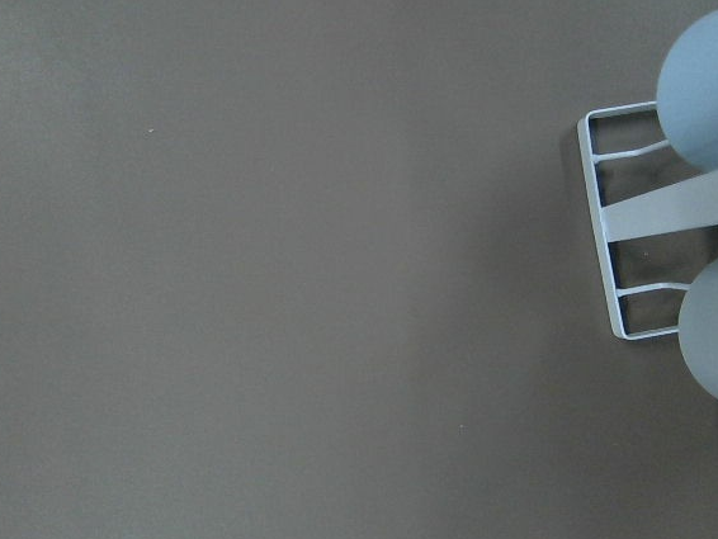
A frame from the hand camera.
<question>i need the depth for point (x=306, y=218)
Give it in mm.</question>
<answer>357 mm</answer>
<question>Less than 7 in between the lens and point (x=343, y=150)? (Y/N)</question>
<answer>N</answer>
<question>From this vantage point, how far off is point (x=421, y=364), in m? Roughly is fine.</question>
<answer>0.35 m</answer>
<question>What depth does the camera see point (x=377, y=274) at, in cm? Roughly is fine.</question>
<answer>35 cm</answer>
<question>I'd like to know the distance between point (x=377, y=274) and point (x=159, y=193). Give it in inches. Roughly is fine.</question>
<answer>6 in</answer>
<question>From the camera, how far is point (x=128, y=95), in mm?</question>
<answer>364 mm</answer>
